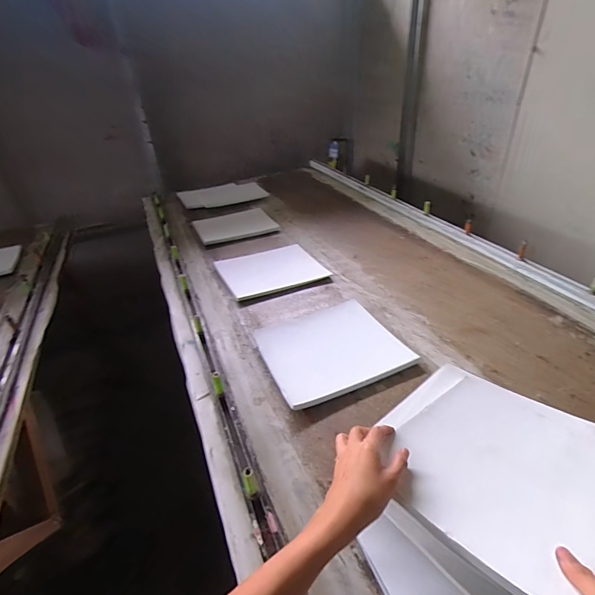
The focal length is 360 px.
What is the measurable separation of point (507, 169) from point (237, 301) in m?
1.150

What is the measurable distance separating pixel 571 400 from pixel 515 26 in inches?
49.40

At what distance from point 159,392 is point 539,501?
1.202 m

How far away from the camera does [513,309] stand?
842 mm

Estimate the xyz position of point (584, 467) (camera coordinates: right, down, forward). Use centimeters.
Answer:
(34.7, 20.5, 43.3)

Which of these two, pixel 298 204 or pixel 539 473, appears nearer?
pixel 539 473

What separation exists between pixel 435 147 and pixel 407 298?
1.125m

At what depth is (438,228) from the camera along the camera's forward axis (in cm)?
118.0

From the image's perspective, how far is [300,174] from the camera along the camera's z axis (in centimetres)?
198.1

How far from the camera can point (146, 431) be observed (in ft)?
3.998

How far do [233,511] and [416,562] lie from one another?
9.58 inches

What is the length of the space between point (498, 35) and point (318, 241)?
0.974m

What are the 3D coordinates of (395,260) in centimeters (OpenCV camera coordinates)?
(29.4, -11.1, 107.4)

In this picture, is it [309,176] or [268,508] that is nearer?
[268,508]

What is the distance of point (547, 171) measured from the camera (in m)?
1.222

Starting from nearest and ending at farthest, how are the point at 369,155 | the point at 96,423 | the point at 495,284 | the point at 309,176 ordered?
the point at 495,284
the point at 96,423
the point at 309,176
the point at 369,155

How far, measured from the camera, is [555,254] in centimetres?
125.3

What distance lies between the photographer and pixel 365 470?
0.371m

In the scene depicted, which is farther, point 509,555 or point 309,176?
point 309,176

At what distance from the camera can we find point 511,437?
0.481 metres

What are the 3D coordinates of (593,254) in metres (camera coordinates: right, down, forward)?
(0.931, -0.136, 1.128)

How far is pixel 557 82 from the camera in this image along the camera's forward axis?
112.6cm

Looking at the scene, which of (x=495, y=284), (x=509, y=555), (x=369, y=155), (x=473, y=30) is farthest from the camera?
(x=369, y=155)
